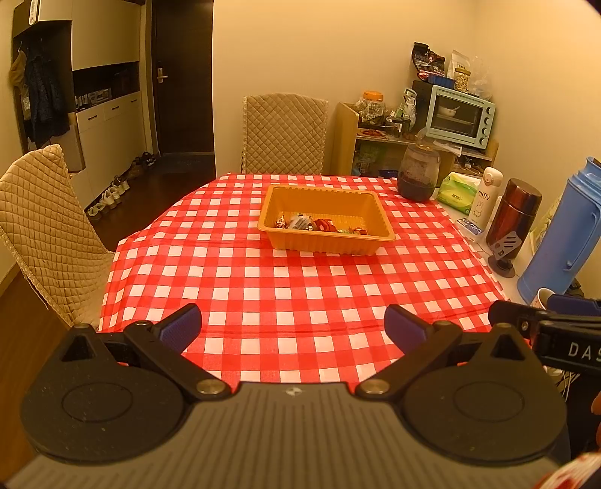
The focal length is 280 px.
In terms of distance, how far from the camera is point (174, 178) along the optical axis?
2.66m

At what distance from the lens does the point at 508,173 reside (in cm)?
118.1

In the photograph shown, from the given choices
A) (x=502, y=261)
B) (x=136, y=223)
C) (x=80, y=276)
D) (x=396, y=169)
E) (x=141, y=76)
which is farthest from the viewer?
(x=141, y=76)

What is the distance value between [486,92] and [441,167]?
0.57m

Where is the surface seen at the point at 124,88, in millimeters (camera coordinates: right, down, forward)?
(-1833, -1610, 2318)

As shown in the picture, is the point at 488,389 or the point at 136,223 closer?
the point at 488,389

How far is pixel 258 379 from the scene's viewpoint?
1.147 feet

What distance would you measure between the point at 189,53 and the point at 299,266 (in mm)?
3101

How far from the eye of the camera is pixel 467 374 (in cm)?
5.6

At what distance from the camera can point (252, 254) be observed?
1.866 ft

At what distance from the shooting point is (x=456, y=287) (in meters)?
0.51

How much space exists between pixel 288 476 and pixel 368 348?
0.40 metres

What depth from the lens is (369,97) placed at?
4.428 ft

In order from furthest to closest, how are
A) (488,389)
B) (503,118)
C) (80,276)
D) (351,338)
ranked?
(503,118) > (80,276) > (351,338) > (488,389)

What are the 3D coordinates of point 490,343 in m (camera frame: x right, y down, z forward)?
(0.065, 0.035, 0.070)

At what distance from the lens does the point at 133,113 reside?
2485 millimetres

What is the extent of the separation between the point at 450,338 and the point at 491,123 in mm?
1732

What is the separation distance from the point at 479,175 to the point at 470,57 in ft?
2.67

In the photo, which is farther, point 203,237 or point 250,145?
point 250,145

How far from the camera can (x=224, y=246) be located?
0.58 m

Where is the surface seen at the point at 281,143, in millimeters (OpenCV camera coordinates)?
(-60, -489, 1398)

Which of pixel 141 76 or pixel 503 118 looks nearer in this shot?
pixel 503 118

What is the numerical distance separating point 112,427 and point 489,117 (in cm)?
180.3
